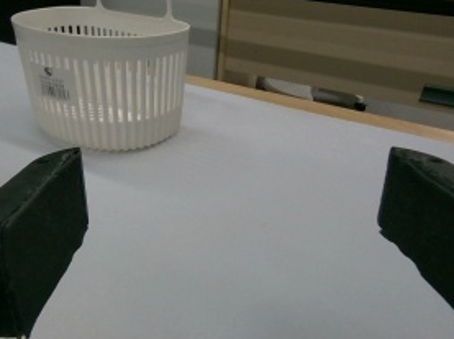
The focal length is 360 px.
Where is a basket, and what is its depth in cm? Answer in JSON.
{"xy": [102, 56], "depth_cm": 26.3}
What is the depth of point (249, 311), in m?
0.178
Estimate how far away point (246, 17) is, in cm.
142.4
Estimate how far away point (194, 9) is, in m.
1.486
